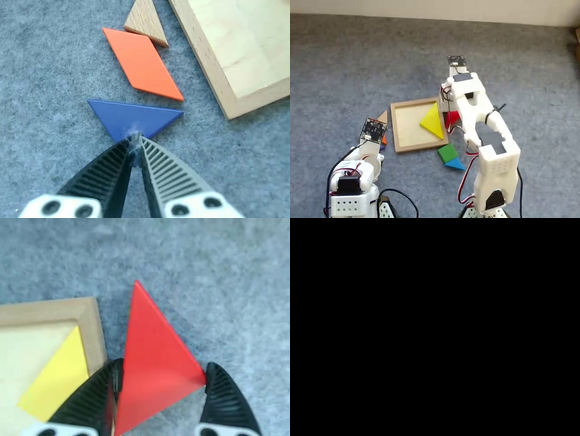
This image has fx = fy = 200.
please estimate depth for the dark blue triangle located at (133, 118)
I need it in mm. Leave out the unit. 133
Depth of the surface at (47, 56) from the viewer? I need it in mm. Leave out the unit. 161
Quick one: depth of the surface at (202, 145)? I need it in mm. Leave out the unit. 131
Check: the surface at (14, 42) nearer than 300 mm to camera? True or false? true
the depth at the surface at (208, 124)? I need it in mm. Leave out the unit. 132
